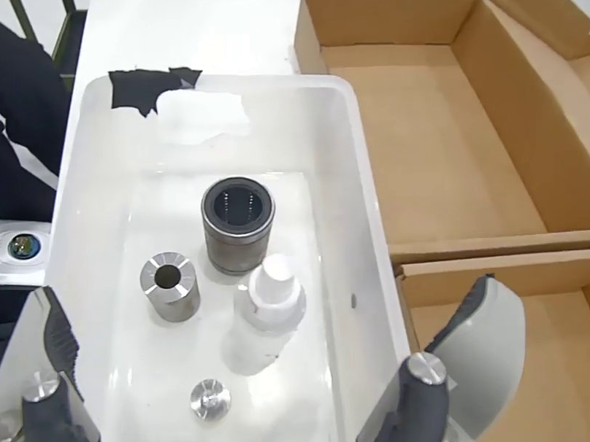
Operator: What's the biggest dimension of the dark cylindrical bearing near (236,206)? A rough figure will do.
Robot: 3 in
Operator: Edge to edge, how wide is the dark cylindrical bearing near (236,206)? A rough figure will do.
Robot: 2 in
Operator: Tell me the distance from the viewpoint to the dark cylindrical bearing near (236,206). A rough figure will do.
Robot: 10 in
